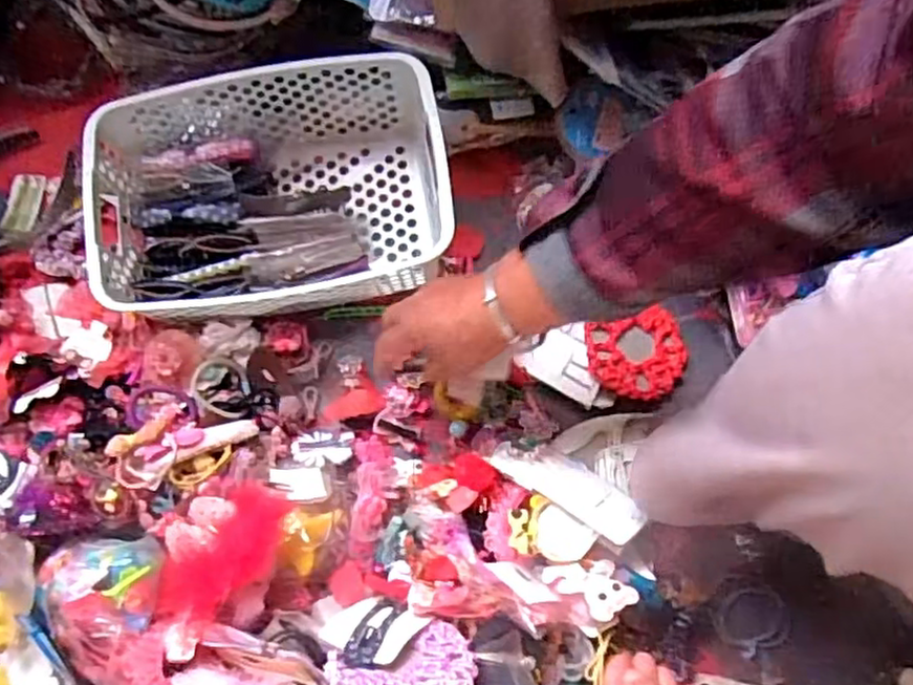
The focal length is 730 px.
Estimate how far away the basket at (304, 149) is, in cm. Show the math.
Endpoints: (84, 217), (449, 165)
Actual span ≈ 32.3 cm
Span in pixels = √((449 − 84)² + (217 − 165)²) = 369 px
Distance from the camera = focal length × actual span ÷ span in pixels = 730 × 32.3 ÷ 369 = 63.9 cm
